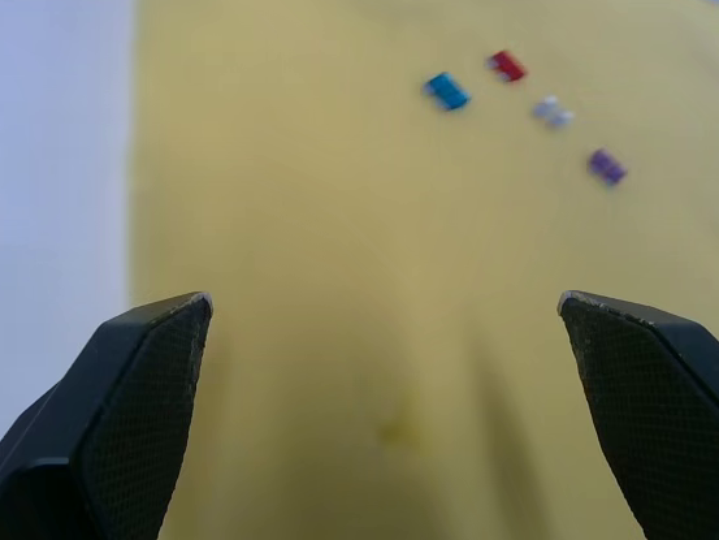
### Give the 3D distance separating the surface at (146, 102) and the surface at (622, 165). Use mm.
Approximately 233 mm

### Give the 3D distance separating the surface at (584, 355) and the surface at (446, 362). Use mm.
Approximately 64 mm

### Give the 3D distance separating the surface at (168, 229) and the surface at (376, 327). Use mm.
Approximately 67 mm

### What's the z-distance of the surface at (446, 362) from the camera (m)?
Approximately 0.16 m

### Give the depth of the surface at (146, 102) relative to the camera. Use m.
Approximately 0.17 m

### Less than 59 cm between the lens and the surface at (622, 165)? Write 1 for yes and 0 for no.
1

